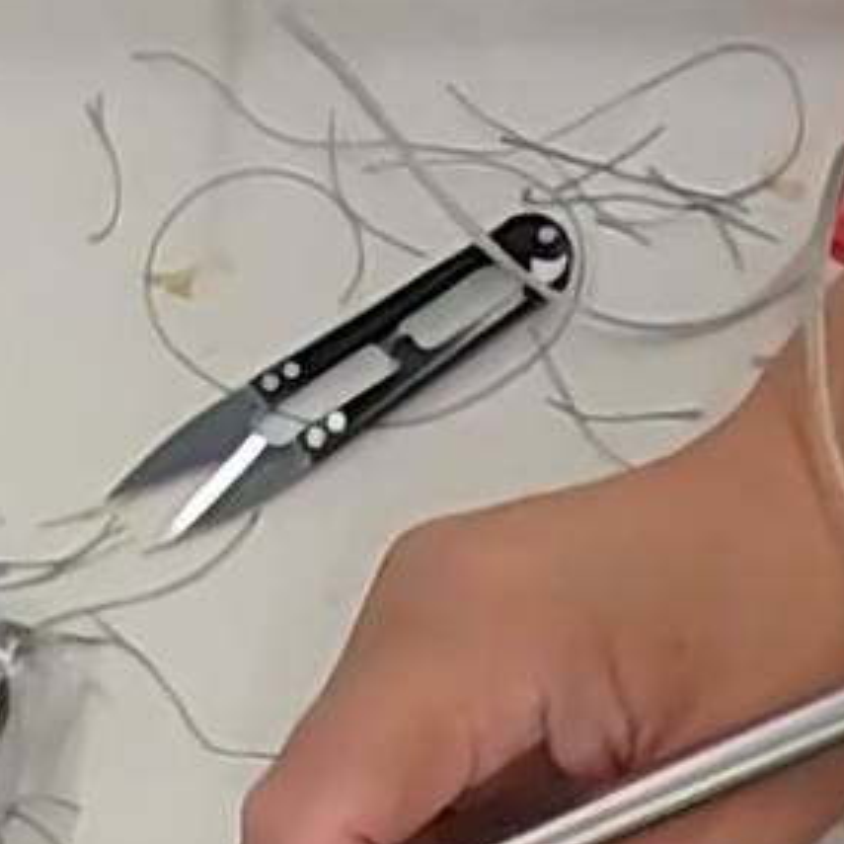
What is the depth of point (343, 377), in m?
0.335
